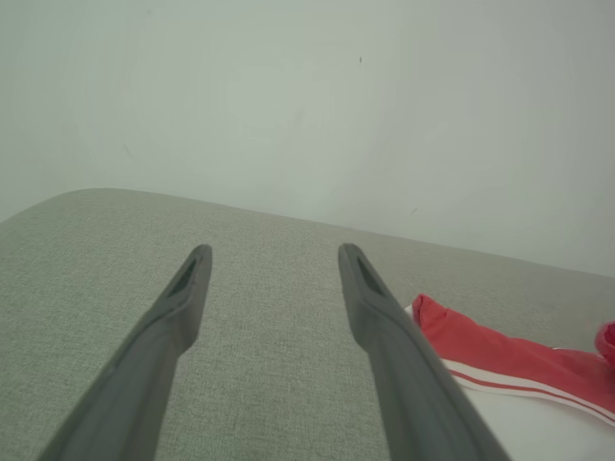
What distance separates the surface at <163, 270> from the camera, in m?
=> 0.288 metres
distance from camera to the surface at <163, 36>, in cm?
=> 50.4 centimetres
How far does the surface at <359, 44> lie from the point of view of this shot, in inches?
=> 21.1 inches
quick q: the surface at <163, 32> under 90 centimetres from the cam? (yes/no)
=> yes
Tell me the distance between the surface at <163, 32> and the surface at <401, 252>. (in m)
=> 0.514 metres
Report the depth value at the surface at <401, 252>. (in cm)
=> 44.3 centimetres
